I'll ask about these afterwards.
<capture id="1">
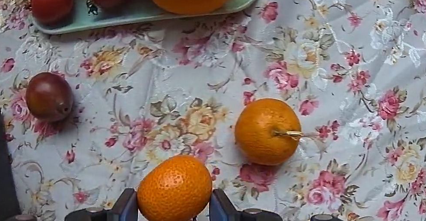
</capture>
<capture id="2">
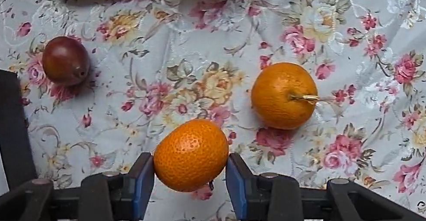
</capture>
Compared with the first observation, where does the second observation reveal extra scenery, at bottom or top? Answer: bottom
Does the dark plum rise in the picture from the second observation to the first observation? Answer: no
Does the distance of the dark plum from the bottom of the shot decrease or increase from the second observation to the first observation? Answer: decrease
